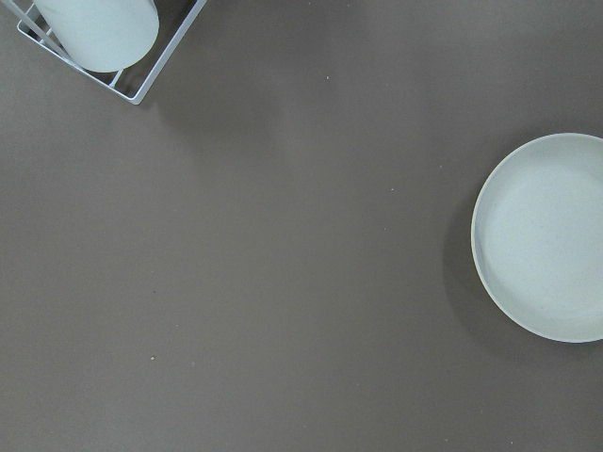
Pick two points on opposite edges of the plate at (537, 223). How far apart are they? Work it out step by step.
Actual span: about 18.6 cm
Edge pixels: (537, 139), (537, 333)
Span in the image = 333 - 139 = 194 px
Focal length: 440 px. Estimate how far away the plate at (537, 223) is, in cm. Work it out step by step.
Distance = focal length * actual span / span in the image = 440 * 18.6 / 194 = 42.2 cm
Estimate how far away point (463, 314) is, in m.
0.43
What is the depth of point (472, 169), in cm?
43.9
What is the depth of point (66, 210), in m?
0.41
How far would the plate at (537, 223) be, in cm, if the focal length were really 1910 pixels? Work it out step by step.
Distance = focal length * actual span / span in the image = 1910 * 18.6 / 194 = 183.1 cm
